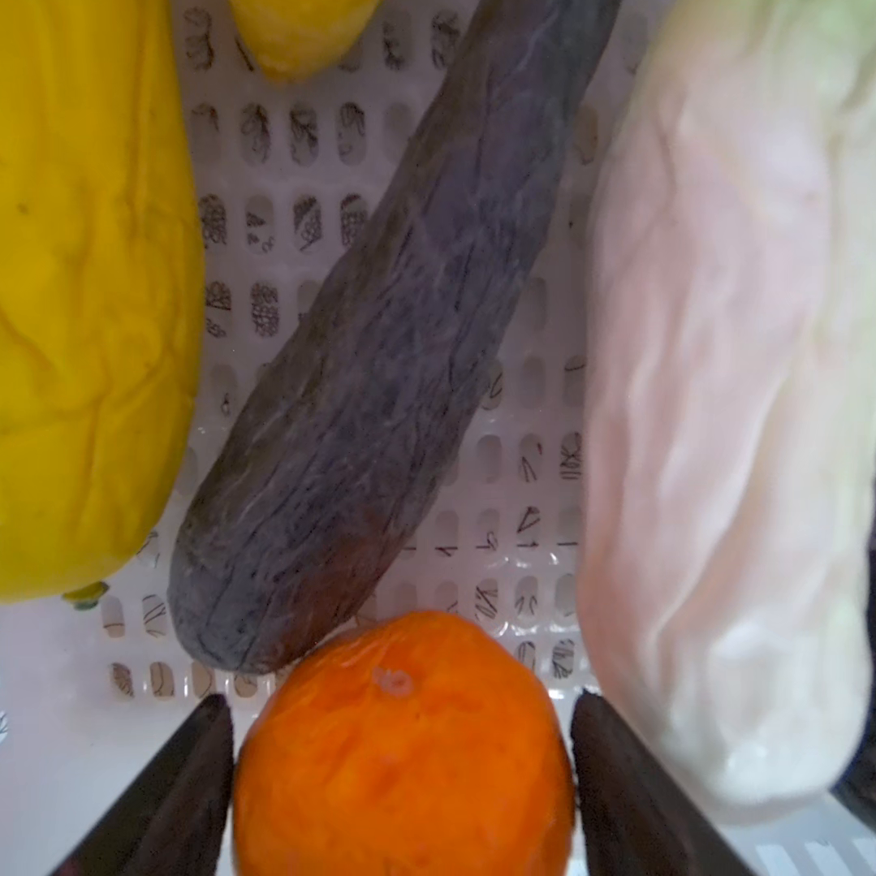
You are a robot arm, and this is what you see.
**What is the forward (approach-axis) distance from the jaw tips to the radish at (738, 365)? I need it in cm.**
1.1 cm

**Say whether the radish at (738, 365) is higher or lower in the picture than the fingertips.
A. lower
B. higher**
B

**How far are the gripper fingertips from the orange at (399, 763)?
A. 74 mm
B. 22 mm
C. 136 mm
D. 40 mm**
B

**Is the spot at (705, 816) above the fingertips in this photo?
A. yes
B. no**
B

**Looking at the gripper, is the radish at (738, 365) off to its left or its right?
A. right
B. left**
A

